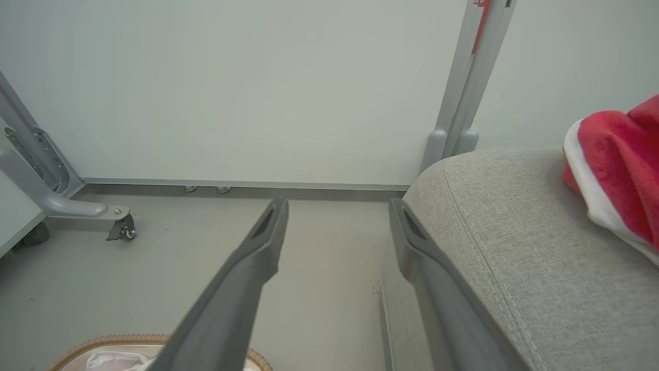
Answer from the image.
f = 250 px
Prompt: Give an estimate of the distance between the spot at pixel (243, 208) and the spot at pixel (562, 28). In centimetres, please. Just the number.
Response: 78.6

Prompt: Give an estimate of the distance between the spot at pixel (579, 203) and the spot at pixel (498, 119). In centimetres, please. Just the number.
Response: 39.7

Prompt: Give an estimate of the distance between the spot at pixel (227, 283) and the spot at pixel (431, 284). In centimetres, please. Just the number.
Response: 5.7

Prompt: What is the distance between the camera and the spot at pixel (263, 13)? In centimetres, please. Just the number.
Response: 43.3

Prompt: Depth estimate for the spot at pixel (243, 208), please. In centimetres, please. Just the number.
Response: 70.4

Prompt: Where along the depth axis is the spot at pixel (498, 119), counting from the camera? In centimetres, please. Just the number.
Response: 53.3

